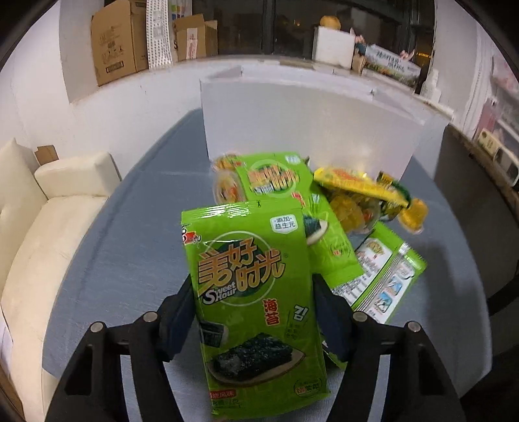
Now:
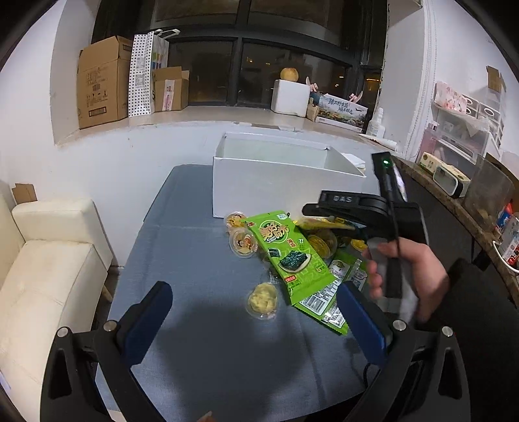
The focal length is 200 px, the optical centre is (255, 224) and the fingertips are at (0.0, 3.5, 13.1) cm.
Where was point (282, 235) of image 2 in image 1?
[286, 185]
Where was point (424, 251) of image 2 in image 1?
out of view
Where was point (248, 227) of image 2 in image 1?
[234, 169]
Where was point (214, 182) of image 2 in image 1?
[205, 114]
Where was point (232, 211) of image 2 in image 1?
[227, 151]
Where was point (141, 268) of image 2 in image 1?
[107, 219]
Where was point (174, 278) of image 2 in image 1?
[139, 230]
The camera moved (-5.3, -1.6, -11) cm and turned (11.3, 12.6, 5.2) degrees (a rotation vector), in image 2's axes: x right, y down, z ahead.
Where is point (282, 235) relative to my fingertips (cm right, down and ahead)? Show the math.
In image 1: (286, 185)
Lens distortion: small
Corrected for the turn = (286, 185) rotated by (-11.3, -12.6, -5.2) degrees = (240, 225)
Shift in x = 240 - 282 = -42 px
Pixels from centre = 240 - 255 = -15 px
Depth = (focal length · move right - pixels from centre · move ahead) / shift = (200 · (-5.3) - (-15) · (-11)) / (-42) = (-1060 - 165) / (-42) = -1225 / (-42) = 29.2 cm
Right of the camera = (x - centre x) · depth / focal length = (282 - 255) · 29.2 / 200 = 3.9 cm
Down from the camera = (y - centre y) · depth / focal length = (235 - 224) · 29.2 / 200 = 1.6 cm
From the fingertips = (right, down, depth) - fingertips = (3.9, 1.6, 29.2) - (0.0, 3.5, 13.1) = (3.9, -1.9, 16.1) cm
Between the fingers? no
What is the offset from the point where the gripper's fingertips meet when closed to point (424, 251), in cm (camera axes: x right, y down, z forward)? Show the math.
In image 1: out of view, so can't triangulate
Estimated depth ≈ 13.5 cm
Right of the camera ≈ 15.6 cm
Down from the camera ≈ 2.5 cm
From the fingertips = (right, down, depth) - fingertips = (15.6, 2.5, 13.5) - (0.0, 3.5, 13.1) = (15.6, -1.0, 0.4) cm
Between the fingers? no
